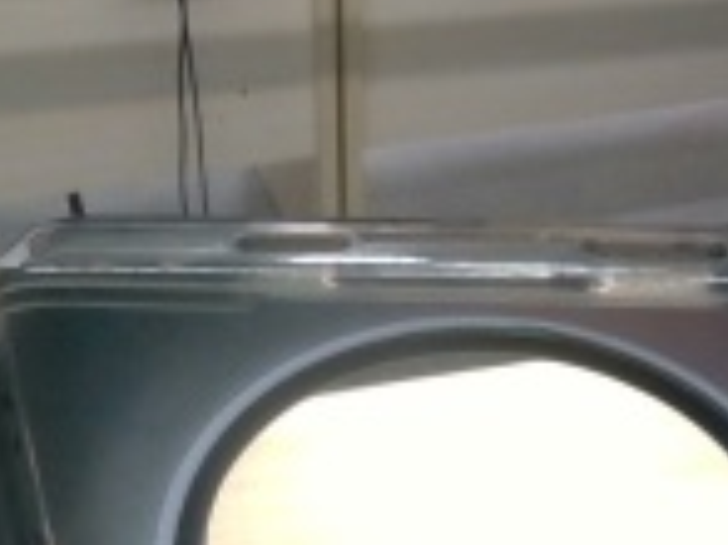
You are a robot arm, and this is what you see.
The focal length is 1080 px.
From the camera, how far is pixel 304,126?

about 1.5 m

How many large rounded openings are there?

There is one large rounded opening.

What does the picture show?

A blurry close-up of a grey, metallic-looking panel with a large rounded opening that is bright inside, in front of a beige and grey background with thin dark vertical lines.

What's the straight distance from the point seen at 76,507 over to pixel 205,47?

about 1.3 m

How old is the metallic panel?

Can't tell from the photo.

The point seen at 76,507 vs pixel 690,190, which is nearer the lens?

the point seen at 76,507

